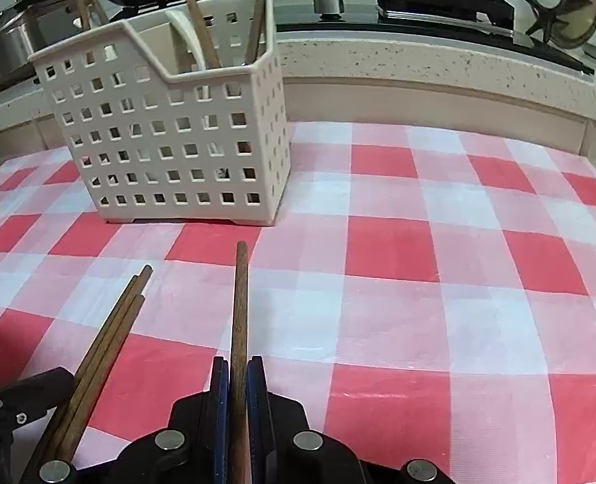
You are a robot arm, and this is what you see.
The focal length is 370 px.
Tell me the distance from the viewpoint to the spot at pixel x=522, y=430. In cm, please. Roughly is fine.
13 centimetres
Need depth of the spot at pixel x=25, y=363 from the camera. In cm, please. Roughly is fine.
16 centimetres
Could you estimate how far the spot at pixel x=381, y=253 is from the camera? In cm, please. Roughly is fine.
22 centimetres
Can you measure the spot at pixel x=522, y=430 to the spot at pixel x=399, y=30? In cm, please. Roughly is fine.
39 centimetres
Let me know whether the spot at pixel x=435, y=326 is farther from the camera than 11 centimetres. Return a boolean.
True
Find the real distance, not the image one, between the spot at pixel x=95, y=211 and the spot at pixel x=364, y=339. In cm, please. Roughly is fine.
25 centimetres
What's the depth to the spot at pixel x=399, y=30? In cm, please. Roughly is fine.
36 centimetres
